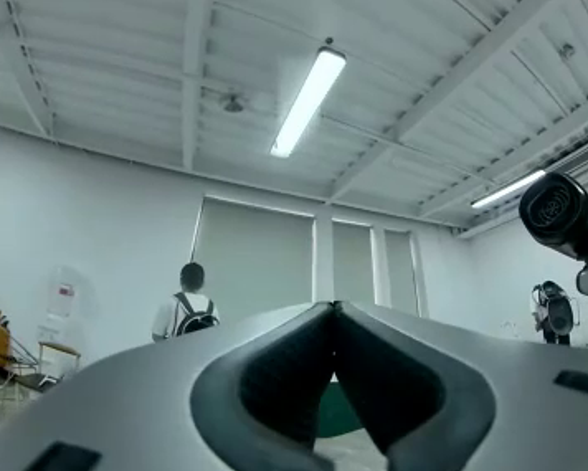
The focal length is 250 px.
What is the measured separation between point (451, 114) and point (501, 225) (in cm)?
397.5

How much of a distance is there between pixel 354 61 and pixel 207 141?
7.663 ft

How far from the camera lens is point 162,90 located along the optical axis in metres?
2.476

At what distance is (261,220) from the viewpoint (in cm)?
443.8

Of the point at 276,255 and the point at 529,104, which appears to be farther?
the point at 276,255

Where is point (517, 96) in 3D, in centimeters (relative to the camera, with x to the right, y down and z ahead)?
(276.1, -162.2, 201.1)

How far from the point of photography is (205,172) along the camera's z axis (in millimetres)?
3807

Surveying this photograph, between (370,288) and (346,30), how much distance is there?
4.335 metres

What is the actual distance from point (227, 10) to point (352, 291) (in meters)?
4.560

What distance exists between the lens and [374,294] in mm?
4757

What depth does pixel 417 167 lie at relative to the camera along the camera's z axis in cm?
371.0

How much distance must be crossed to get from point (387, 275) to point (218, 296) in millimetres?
3143

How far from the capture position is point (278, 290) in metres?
4.252

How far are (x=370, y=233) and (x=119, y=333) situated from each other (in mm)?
4674

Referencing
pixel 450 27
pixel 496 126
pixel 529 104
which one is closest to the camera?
pixel 450 27

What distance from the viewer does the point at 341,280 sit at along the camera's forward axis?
4.613m

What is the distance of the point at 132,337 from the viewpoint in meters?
3.337

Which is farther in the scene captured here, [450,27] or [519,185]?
[519,185]

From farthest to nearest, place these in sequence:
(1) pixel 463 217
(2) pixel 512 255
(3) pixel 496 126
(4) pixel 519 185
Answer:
(1) pixel 463 217, (2) pixel 512 255, (4) pixel 519 185, (3) pixel 496 126

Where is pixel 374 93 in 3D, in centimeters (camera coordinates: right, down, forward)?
(86.0, -155.4, 234.2)

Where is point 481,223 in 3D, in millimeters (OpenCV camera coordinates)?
(4545, -111, 5098)

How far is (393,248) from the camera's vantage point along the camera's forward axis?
5122 mm

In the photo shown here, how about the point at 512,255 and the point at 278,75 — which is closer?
the point at 278,75
